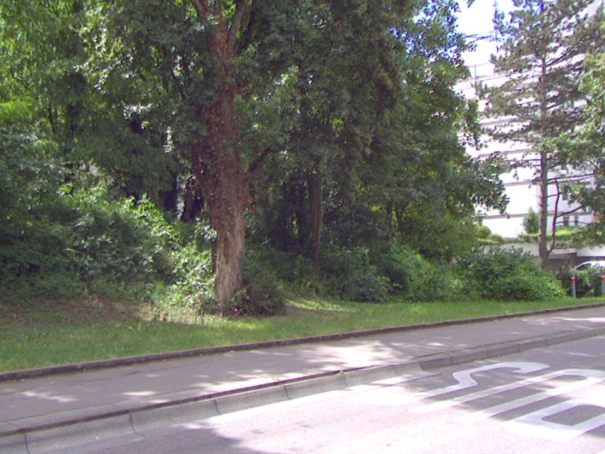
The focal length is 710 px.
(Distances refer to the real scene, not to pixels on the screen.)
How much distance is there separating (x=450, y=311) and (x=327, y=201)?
10529 mm

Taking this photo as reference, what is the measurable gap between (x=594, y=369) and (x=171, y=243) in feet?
34.1

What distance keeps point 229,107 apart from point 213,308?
12.2 ft

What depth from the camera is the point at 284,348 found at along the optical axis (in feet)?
32.0

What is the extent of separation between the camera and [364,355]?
9325 mm

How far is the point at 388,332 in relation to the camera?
1194cm

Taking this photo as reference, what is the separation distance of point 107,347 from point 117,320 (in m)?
3.09

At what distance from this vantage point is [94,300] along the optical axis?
1297 cm

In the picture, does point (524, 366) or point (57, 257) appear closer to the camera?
point (524, 366)

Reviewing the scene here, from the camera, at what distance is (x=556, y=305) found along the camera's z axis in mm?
17469

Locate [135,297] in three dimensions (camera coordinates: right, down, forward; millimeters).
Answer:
(-3283, 1339, 13713)

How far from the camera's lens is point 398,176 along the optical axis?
23.2 metres

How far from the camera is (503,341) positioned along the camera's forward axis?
11239 mm

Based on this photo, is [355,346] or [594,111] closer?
[355,346]

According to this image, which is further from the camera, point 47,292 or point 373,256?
point 373,256

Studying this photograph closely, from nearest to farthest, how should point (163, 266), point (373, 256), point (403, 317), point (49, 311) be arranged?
point (49, 311)
point (403, 317)
point (163, 266)
point (373, 256)

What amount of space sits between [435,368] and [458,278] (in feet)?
47.5

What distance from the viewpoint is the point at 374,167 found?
19.5m

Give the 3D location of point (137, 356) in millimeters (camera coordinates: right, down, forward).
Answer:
(-1970, 1481, 8259)

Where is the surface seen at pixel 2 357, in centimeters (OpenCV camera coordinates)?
(-343, 145, 770)

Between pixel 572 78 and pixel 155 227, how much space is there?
20.2m

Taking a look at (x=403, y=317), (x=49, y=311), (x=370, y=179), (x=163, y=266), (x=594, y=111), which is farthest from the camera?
(x=594, y=111)

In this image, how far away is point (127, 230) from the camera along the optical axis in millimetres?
15487
